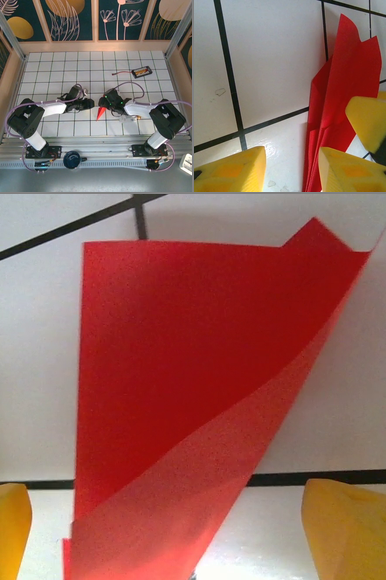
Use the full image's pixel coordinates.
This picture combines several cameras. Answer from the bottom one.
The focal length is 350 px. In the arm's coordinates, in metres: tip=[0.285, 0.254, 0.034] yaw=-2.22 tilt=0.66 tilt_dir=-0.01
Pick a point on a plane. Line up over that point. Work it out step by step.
Plane: at (174, 362)
Spot straight below the gripper: (192, 481)
Gap right in the picture ≈ -0.004 m
Gap up in the picture ≈ 0.040 m
Picture right, in the arm's axes = (cos(yaw), sin(yaw)) = (cos(-2.22), sin(-2.22)) = (-0.605, -0.797)
Picture up, in the arm's axes = (-sin(yaw), cos(yaw)) = (0.797, -0.605)
Move = gap right × picture right + gap up × picture up = -0.004 × (-0.605, -0.797) + 0.040 × (0.797, -0.605) = (0.034, -0.021) m
Goal = tip + move = (0.285, 0.254) + (0.034, -0.021) = (0.319, 0.233) m
Length of the move = √(0.034² + (-0.021)²) = 0.040 m
Lined up before the move (within 0.02 m)? 0.040 ≥ 0.02, so no
